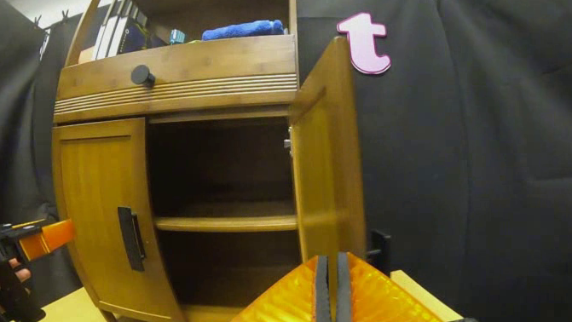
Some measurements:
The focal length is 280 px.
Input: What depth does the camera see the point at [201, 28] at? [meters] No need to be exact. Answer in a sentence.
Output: From the viewpoint of this photo, the point at [201, 28] is 0.86 m away.
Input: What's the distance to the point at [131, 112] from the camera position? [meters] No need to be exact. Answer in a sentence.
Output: The camera's distance to the point at [131, 112] comes out to 0.46 m.
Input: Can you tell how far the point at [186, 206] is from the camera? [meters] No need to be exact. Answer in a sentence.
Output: The point at [186, 206] is at a depth of 0.65 m.
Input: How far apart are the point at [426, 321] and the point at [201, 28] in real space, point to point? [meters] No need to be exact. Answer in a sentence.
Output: A straight line from the point at [426, 321] to the point at [201, 28] would be 1.06 m long.
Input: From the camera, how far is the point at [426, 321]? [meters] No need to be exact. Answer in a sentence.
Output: Measured from the camera, the point at [426, 321] is 0.07 m away.
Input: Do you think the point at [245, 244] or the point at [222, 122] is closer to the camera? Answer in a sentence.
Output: Measured from the camera, the closer of the point at [245, 244] and the point at [222, 122] is the point at [222, 122].
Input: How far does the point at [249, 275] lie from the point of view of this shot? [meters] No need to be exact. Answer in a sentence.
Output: The point at [249, 275] sits 0.81 m from the camera.
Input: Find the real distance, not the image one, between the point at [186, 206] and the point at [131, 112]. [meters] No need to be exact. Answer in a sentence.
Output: Between the point at [186, 206] and the point at [131, 112], the distance is 0.30 m.
